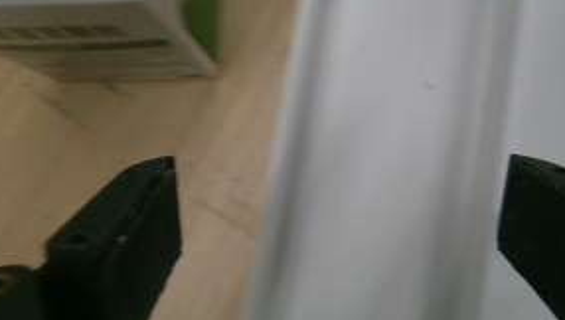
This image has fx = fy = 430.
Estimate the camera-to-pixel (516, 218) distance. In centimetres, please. 9.4 centimetres
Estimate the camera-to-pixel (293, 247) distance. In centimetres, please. 19.2 centimetres
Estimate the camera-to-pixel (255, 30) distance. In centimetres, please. 20.7 centimetres
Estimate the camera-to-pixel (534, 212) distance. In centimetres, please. 8.8 centimetres
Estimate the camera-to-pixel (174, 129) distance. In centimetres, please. 20.6 centimetres
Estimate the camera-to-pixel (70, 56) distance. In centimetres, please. 17.9 centimetres
